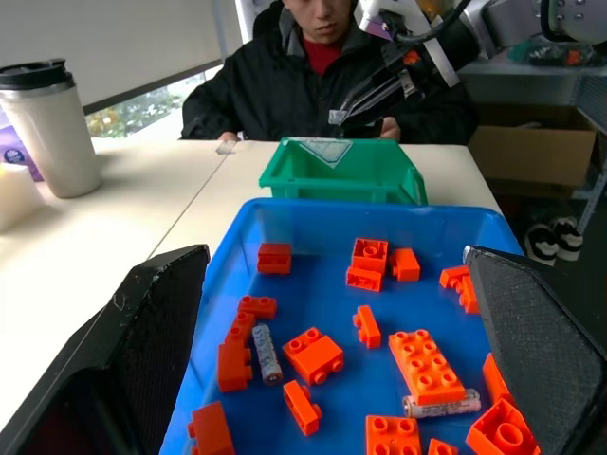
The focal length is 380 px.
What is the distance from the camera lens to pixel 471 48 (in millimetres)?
339

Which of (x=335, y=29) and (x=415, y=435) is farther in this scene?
(x=335, y=29)

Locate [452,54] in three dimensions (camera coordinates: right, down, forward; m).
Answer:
(0.138, -0.165, 0.343)

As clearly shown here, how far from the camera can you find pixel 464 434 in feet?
0.717

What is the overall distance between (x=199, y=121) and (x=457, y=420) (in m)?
0.798

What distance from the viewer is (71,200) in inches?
19.56

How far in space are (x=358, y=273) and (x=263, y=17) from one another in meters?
0.785

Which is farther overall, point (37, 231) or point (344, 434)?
point (37, 231)

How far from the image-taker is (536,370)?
0.229ft

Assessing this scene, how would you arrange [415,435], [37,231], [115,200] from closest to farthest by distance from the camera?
[415,435]
[37,231]
[115,200]

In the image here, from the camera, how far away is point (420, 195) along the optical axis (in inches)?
15.10

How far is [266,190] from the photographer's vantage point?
19.88 inches

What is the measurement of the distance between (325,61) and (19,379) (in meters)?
0.786

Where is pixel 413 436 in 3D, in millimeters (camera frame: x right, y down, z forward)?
(62, 117, 211)

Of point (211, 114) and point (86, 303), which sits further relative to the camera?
point (211, 114)

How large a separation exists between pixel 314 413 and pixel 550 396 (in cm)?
17.6

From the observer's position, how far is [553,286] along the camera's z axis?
68 mm

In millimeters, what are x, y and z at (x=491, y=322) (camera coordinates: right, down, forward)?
(44, 21, 86)

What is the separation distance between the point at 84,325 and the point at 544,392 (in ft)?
0.271

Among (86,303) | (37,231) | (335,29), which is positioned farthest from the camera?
(335,29)

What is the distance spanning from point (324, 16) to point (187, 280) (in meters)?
0.807

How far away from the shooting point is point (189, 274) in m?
0.086

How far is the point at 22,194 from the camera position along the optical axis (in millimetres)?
452
